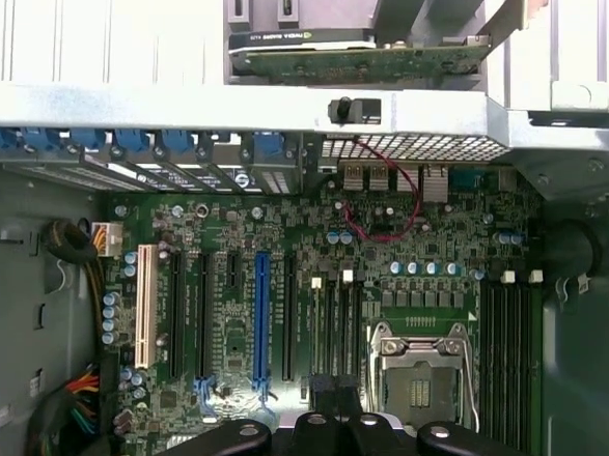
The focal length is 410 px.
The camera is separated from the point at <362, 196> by 30.3 cm.
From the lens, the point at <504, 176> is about 27.9 cm away.
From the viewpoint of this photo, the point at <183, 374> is 29.8 cm away.
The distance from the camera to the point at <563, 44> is 32.2 cm.
